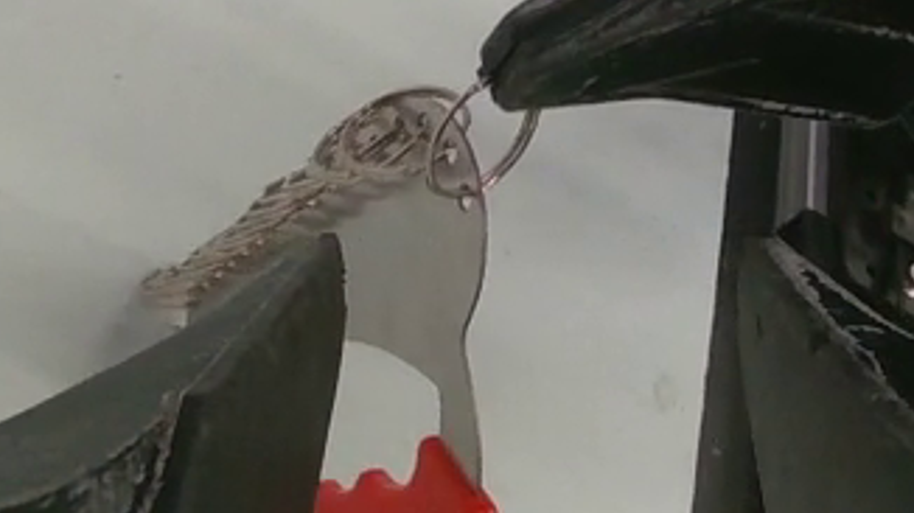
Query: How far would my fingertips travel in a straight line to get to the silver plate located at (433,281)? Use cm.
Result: 4.3 cm
